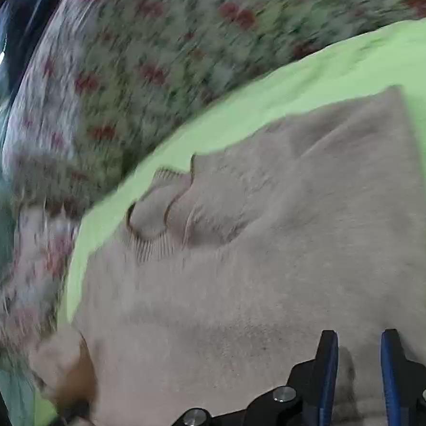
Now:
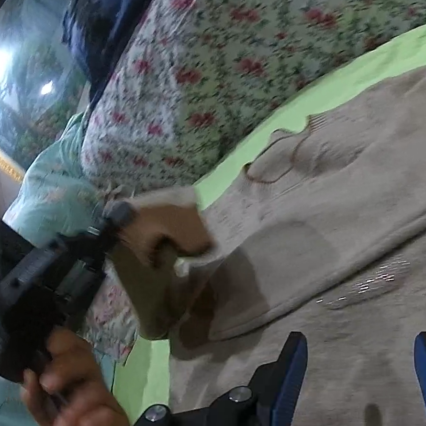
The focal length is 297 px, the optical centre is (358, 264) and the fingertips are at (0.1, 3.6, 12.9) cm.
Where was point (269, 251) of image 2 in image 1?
[138, 344]
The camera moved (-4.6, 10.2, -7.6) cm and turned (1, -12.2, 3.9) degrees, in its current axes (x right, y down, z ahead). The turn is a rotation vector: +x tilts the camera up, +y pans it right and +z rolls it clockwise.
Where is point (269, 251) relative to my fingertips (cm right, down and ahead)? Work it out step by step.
In image 1: (138, 344)
Lens distortion: too large to triangulate
Estimated depth ≈ 31.3 cm
Right of the camera ≈ -9.7 cm
Down from the camera ≈ -1.5 cm
Offset = (right, down, depth) − fingertips = (-9.7, -1.5, 31.3) − (0.1, 3.6, 12.9) = (-9.8, -5.1, 18.4) cm
Would the fingertips close on that exact spot? no
